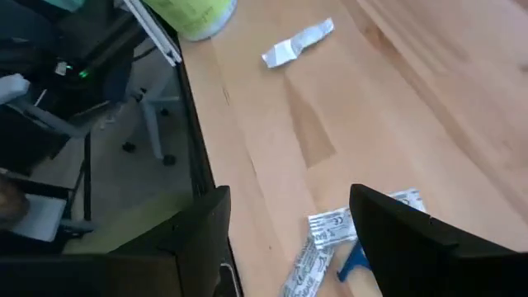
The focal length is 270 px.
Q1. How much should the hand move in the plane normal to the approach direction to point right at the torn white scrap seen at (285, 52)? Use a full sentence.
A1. To line the gripper up with the torn white scrap seen at (285, 52) in its own frame, it should move 0.3in to the right and 2.0in up.

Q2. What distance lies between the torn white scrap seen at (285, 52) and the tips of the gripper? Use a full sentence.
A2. The torn white scrap seen at (285, 52) is located 9.1in from the end effector's fingertips.

